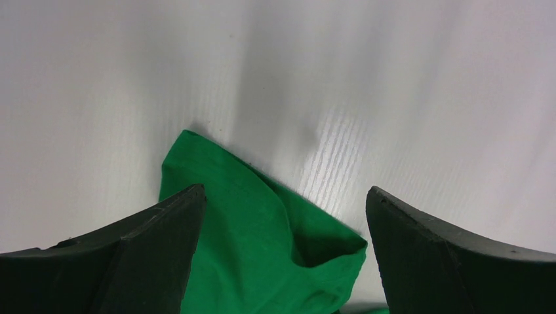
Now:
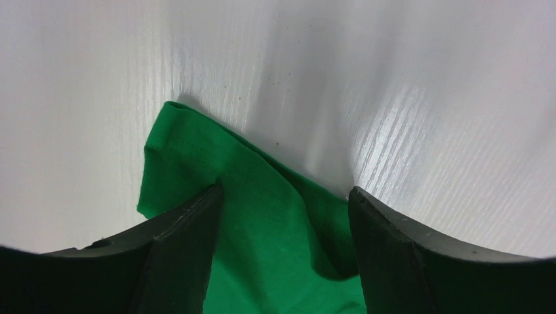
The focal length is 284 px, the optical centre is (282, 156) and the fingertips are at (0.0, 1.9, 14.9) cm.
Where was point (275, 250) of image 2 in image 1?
[259, 250]
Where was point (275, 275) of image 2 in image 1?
[257, 271]
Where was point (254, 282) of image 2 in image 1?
[239, 278]
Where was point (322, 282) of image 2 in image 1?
[295, 275]
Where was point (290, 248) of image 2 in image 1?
[271, 247]
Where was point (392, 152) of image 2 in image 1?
[334, 164]
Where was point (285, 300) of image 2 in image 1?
[264, 294]
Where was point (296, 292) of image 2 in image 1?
[271, 285]
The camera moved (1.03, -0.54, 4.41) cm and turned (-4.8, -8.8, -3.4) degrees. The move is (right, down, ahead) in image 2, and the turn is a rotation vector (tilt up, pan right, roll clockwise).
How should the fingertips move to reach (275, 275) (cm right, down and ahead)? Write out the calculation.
Match in image 1: (257, 271)
Lens distortion: small
With the camera's turn undone = (257, 271) rotated by (4.8, 8.8, 3.4) degrees = (295, 243)
Shift in y = 243 - 275 = -32 px
Pixels from centre = 243 - 156 = 87 px
Depth = (focal length · move down - pixels from centre · move ahead) / shift = (284 · (-0.54) - 87 · 4.41) / (-32) = (-153.36 - 383.67) / (-32) = -537.03 / (-32) = 16.8 cm
Right of the camera = (x - centre x) · depth / focal length = (275 - 282) · 16.8 / 284 = -0.4 cm
Down from the camera = (y - centre y) · depth / focal length = (275 - 156) · 16.8 / 284 = 7.0 cm
Offset = (right, down, depth) - fingertips = (-0.4, 7.0, 16.8) - (0.0, 1.9, 14.9) = (-0.4, 5.1, 1.9) cm
Between the fingers? no
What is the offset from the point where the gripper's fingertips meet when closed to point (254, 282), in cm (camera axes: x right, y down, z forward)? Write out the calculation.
Match in image 1: (239, 278)
Lens distortion: small
With the camera's turn undone = (239, 278) rotated by (4.8, 8.8, 3.4) degrees = (277, 248)
Shift in y = 248 - 282 = -34 px
Pixels from centre = 248 - 156 = 92 px
Depth = (focal length · move down - pixels from centre · move ahead) / shift = (284 · (-0.54) - 92 · 4.41) / (-34) = (-153.36 - 405.72) / (-34) = -559.08 / (-34) = 16.4 cm
Right of the camera = (x - centre x) · depth / focal length = (254 - 282) · 16.4 / 284 = -1.6 cm
Down from the camera = (y - centre y) · depth / focal length = (282 - 156) · 16.4 / 284 = 7.3 cm
Offset = (right, down, depth) - fingertips = (-1.6, 7.3, 16.4) - (0.0, 1.9, 14.9) = (-1.6, 5.4, 1.5) cm
Between the fingers? no
